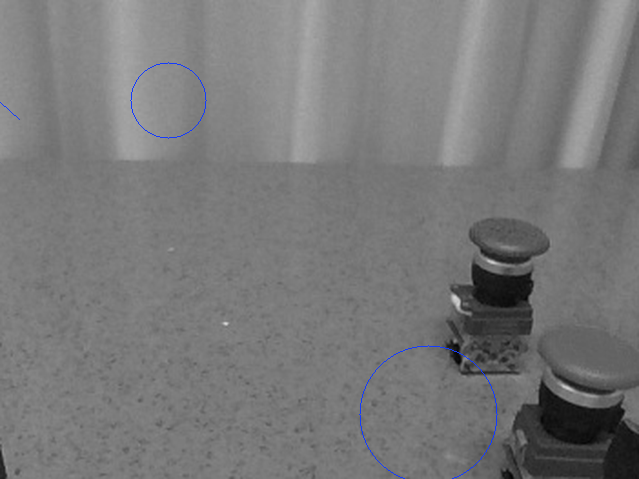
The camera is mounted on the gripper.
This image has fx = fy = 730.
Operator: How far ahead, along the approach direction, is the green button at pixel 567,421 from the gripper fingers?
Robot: approx. 13.1 cm
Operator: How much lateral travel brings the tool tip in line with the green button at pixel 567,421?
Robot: 11.7 cm to the right
